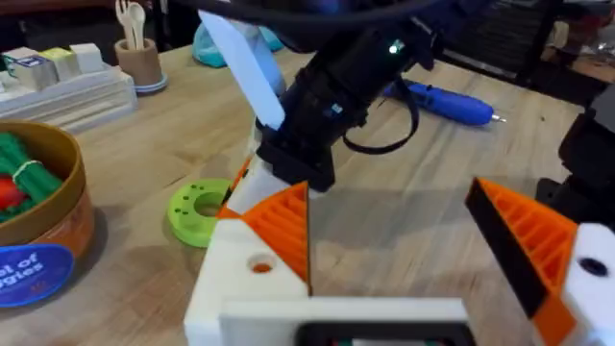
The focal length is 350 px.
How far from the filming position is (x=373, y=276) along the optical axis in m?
0.345

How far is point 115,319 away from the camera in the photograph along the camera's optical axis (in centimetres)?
27.9

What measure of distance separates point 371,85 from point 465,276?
235 millimetres

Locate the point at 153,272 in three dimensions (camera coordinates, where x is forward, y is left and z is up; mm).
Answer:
(316, 137, -87)

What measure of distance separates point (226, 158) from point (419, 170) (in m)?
0.269

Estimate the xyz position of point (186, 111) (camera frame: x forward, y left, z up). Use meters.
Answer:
(0.537, 0.181, 0.099)

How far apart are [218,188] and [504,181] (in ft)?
1.316

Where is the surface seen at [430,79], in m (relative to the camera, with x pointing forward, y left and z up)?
(0.775, -0.279, 0.215)

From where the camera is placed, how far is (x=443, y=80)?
2.560 feet

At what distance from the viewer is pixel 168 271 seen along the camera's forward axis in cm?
31.9

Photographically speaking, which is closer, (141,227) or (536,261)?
(536,261)

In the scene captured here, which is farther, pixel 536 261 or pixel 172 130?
pixel 172 130

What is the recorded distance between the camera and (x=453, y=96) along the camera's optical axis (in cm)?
61.3

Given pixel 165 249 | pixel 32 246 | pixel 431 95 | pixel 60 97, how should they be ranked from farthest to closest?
pixel 431 95, pixel 60 97, pixel 165 249, pixel 32 246

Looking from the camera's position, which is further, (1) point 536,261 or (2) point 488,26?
(2) point 488,26

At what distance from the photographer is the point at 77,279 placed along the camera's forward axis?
0.990ft

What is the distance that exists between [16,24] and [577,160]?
159.4 centimetres

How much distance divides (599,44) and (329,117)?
69.14 inches

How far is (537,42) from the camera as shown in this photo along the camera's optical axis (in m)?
1.409

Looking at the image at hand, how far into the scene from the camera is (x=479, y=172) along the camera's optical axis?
1.684 feet

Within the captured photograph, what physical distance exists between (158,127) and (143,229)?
0.634 ft

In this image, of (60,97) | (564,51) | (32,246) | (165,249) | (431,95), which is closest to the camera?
(32,246)

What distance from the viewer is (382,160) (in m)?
0.505
